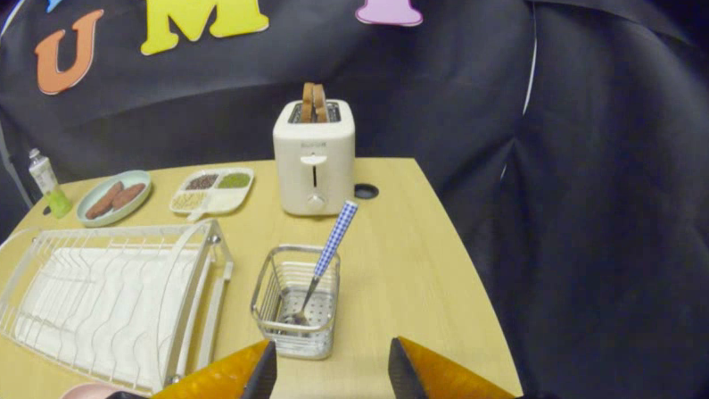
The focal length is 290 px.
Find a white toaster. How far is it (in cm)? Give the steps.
Location: (314, 156)
Edges: (275, 157), (354, 157)
Size in pixels = 354 − 275 = 79 px
Real size ≈ 11.8 cm
Distance from the camera = focal length × real size ÷ size in pixels = 290 × 11.8 ÷ 79 = 43.3 cm
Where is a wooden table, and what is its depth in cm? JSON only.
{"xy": [418, 278], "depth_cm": 37.1}
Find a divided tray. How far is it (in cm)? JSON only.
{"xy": [210, 191], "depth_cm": 53.6}
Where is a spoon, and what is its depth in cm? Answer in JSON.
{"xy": [327, 255], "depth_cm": 28.7}
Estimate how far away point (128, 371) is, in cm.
22.8
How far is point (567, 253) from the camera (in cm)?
54.7
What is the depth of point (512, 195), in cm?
77.2
